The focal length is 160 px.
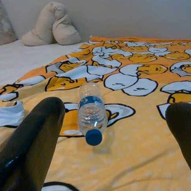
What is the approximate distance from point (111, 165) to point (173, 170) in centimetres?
9.6

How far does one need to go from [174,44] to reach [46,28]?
939 millimetres

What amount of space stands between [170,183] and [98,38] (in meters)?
1.184

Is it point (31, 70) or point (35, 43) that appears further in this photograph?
point (35, 43)

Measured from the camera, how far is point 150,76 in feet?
1.830

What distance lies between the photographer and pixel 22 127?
0.067 metres

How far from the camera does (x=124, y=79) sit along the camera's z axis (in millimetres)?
556

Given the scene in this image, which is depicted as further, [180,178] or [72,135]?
[72,135]

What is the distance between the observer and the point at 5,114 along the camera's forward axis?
34.4 centimetres

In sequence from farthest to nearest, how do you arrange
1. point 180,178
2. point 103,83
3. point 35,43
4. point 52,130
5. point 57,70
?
point 35,43 > point 57,70 > point 103,83 > point 180,178 > point 52,130

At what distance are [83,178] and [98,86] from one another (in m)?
0.316

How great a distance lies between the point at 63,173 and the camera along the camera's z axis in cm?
25.4

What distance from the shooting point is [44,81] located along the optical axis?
536 millimetres

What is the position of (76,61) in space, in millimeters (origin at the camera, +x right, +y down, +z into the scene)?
(-92, -163, 771)

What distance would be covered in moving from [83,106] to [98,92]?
12.4cm

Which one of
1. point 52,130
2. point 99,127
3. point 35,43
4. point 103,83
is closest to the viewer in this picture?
point 52,130

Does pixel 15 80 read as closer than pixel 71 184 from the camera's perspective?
No

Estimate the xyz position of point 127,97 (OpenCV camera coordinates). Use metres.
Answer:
(0.089, 0.005, 0.438)

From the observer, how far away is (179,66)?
25.10 inches

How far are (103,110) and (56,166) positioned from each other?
135 mm

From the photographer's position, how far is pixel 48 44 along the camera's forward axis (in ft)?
4.292

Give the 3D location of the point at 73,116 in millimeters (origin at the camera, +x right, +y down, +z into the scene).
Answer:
(-50, 49, 372)

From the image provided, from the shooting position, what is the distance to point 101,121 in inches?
11.99
